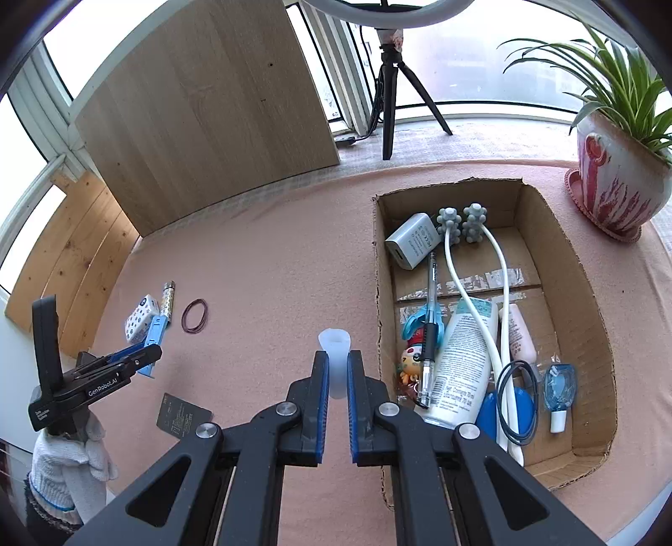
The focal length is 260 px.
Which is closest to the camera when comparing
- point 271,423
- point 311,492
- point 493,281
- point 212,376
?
point 271,423

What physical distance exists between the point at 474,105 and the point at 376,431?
615mm

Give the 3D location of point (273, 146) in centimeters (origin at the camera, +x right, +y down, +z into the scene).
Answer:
(-10.9, -24.8, 38.3)

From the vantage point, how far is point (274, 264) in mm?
321

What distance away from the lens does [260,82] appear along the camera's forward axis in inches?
11.56

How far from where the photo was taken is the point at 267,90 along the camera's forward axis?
30.6 centimetres

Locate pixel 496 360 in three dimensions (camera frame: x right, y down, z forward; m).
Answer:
(0.113, 0.049, 0.154)

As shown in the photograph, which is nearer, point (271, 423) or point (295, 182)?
point (271, 423)

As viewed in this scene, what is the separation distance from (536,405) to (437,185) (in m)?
0.211

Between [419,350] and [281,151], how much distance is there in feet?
1.261

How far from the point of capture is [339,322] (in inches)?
9.98

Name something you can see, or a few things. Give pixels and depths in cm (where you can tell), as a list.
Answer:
- small translucent white cap (333,342): 12.9 cm
- ring-light tripod (390,84)
- potted plant (617,185)
- pen (428,336): 18.2 cm
- stand (153,336): 25.1 cm
- cardboard box (453,198): 22.8 cm

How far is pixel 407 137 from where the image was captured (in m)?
0.404

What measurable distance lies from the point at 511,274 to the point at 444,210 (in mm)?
93

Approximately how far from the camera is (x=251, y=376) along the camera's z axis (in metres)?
0.251

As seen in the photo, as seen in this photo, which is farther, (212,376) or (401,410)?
(212,376)

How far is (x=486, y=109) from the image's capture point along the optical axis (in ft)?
1.241

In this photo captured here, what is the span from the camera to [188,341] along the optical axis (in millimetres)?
303
